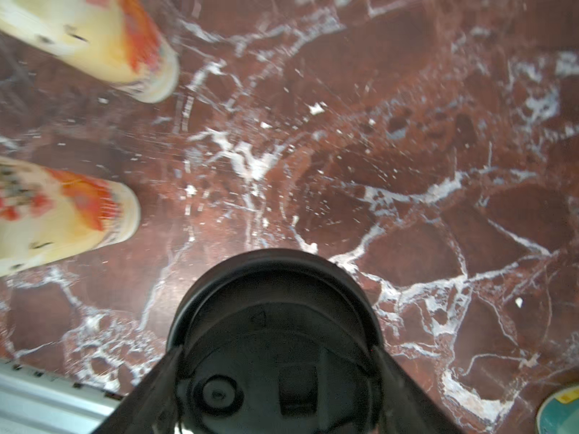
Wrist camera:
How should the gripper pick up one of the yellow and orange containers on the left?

Grip gently around its sides

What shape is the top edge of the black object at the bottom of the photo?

Rounded, like an arch

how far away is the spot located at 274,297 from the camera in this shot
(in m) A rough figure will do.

The depth is 0.08 m.

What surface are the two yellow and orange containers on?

A reddish-brown marbled surface

